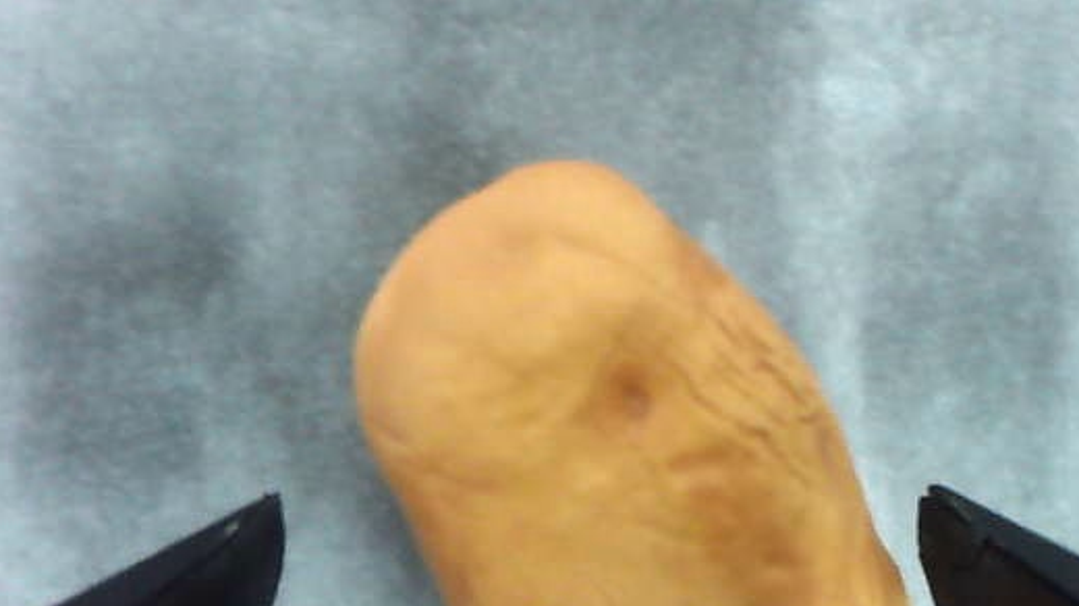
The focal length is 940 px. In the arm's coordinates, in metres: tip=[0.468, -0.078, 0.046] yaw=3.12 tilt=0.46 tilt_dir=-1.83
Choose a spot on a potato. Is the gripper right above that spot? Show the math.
Potato: at (631, 497)
Where the gripper would land: (604, 521)
Offset right in the picture: about 0.000 m
Offset up in the picture: about 0.006 m
Picture right, in the arm's axes = (cos(yaw), sin(yaw)) = (cos(3.12), sin(3.12)) = (-1.000, 0.022)
Picture up, in the arm's axes = (-sin(yaw), cos(yaw)) = (-0.022, -1.000)
Move = offset right * picture right + offset up * picture up = 0.000 * (-1.000, 0.022) + 0.006 * (-0.022, -1.000) = (0.000, -0.006) m
New position = tip + move = (0.468, -0.078) + (0.000, -0.006) = (0.468, -0.084) m
Length of the move = sqrt(0.000^2 + (-0.006)^2) = 0.006 m
Lined up (within 0.02 m)? 0.006 < 0.02, so yes
